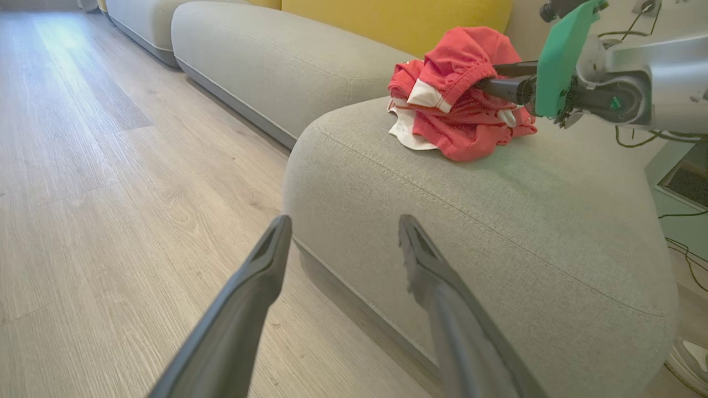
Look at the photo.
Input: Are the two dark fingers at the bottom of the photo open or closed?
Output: The gripper is open, with a clear gap between its two fingers.
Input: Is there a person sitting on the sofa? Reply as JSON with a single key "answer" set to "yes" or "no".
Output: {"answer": "no"}
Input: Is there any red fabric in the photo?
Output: Yes, there is a crumpled red and white cloth.
Input: How far off is point (149, 146) from the back cushion at (386, 16)?
Output: As the crow flies, the back cushion at (386, 16) to point (149, 146) is 102.4 cm.
Input: At what distance from the camera does point (613, 340) appear?
Output: From the viewpoint of this photo, point (613, 340) is 25.3 cm away.
